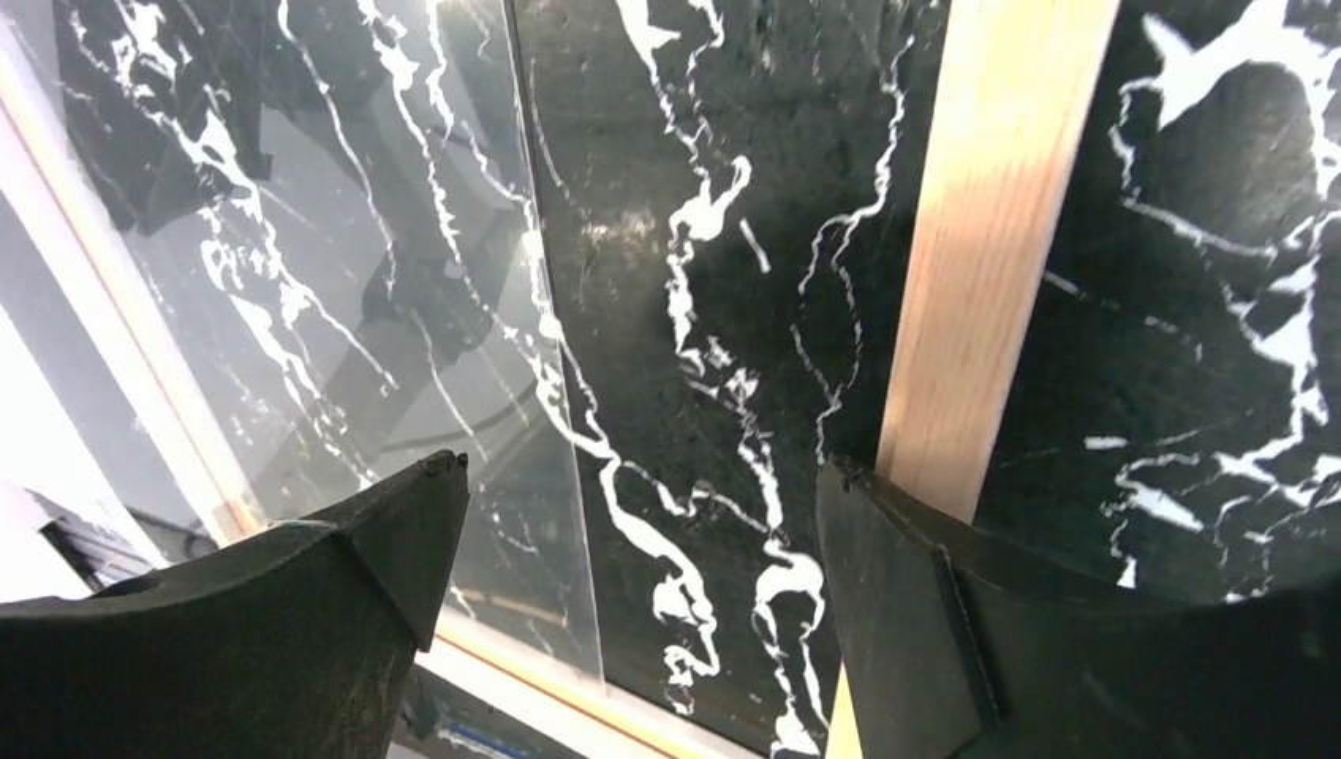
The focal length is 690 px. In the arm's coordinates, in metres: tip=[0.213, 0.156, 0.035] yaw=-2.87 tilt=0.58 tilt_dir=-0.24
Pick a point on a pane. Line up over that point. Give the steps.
Pane: at (291, 173)
Where the gripper would land: (691, 406)
Offset right in the picture ≈ -0.128 m
Offset up in the picture ≈ 0.039 m
Picture right, in the arm's axes = (cos(yaw), sin(yaw)) = (cos(-2.87), sin(-2.87)) = (-0.963, -0.268)
Picture up, in the arm's axes = (-sin(yaw), cos(yaw)) = (0.268, -0.963)
Move = offset right * picture right + offset up * picture up = -0.128 * (-0.963, -0.268) + 0.039 * (0.268, -0.963) = (0.134, -0.003) m
Goal = tip + move = (0.213, 0.156) + (0.134, -0.003) = (0.347, 0.153) m
Distance to move = sqrt(0.134^2 + (-0.003)^2) = 0.134 m
Lined up before moving (within 0.02 m)? 0.134 >= 0.02, so no
